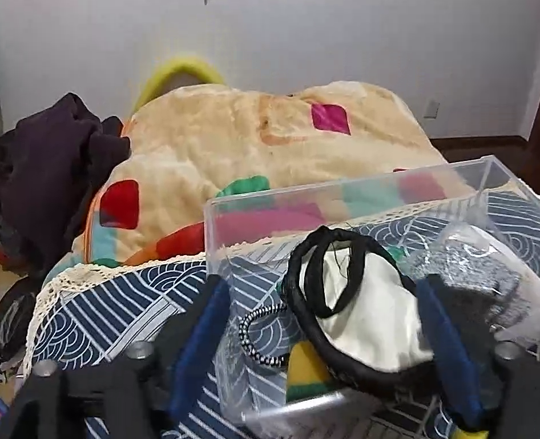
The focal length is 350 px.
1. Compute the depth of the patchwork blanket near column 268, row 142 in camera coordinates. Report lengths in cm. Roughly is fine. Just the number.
66
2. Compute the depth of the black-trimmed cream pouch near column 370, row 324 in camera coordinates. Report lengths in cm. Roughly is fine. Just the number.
15
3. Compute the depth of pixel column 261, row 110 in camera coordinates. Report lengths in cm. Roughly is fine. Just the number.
72
